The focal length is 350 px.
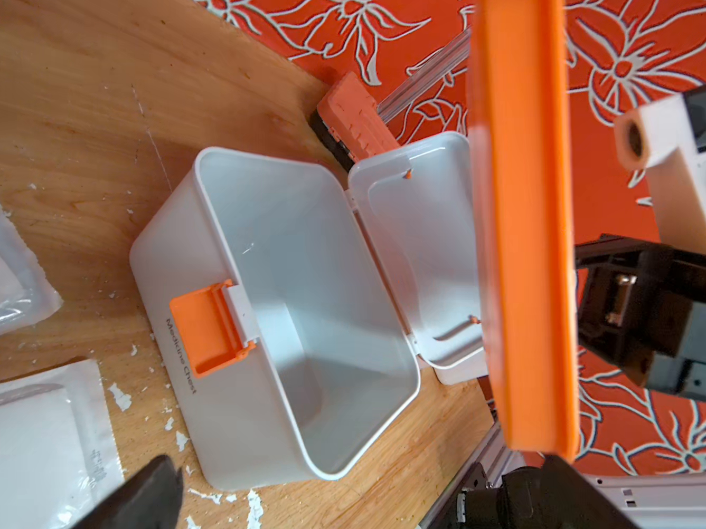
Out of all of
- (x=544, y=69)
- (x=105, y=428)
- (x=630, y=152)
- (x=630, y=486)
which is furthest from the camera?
(x=630, y=486)

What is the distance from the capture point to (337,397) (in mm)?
369

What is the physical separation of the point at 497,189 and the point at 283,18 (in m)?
0.62

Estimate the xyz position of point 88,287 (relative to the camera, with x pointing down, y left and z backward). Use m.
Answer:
(0.016, 0.196, -0.267)

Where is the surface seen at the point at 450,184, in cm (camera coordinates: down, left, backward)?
(-8.2, -10.9, -39.4)

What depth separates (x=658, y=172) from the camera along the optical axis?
20.9 centimetres

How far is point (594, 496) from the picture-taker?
2.97 inches

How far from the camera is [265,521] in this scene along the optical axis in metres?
0.29

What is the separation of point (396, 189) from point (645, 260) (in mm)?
234

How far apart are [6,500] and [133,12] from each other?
446 mm

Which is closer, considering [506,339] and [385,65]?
[506,339]

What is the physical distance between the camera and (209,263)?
23.1 centimetres

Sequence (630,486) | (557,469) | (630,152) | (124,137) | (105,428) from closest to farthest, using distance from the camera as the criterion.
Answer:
1. (557,469)
2. (630,152)
3. (105,428)
4. (124,137)
5. (630,486)

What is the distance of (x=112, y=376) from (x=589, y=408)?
2.505 ft

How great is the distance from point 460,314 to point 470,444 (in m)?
0.33

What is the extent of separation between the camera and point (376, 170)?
371 millimetres

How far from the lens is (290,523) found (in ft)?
1.01

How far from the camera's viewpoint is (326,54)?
0.71 m

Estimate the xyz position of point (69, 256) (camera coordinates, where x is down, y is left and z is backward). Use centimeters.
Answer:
(-0.5, 20.9, -26.7)

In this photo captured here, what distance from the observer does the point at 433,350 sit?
0.35 metres

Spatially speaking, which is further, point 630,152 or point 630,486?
point 630,486

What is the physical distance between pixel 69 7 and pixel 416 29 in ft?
1.95

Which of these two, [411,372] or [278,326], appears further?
[278,326]
